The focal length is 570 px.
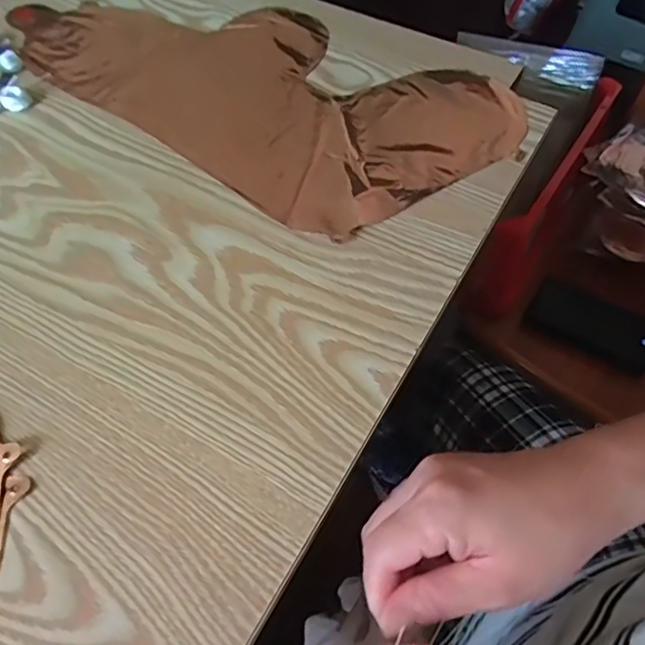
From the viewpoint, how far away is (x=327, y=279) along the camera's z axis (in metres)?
0.36

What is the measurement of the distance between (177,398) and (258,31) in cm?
36.8

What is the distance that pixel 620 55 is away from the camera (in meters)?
1.72

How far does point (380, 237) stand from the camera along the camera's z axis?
1.256ft

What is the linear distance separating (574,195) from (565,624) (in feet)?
2.32

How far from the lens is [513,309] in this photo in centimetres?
73.1

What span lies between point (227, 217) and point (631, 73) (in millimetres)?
1890

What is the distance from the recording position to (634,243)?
741mm

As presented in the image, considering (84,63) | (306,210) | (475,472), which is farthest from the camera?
(84,63)

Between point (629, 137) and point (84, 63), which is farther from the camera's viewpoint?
point (629, 137)

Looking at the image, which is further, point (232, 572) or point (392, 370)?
point (392, 370)

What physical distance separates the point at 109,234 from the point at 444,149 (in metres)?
0.25

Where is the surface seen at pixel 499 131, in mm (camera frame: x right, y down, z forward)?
(135, -145, 437)

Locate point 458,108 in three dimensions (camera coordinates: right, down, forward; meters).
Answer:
(0.107, -0.168, 0.453)

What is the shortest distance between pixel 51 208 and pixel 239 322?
0.17 m

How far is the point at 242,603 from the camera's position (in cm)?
26.0

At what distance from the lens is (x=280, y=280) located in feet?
1.19

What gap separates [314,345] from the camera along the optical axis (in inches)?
13.27

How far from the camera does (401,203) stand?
1.313ft

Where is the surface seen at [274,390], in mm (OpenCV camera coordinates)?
(-27, 38, 320)

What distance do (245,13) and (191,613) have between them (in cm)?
50.0

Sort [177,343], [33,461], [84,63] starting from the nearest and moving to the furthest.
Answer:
[33,461]
[177,343]
[84,63]

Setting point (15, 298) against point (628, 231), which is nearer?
point (15, 298)
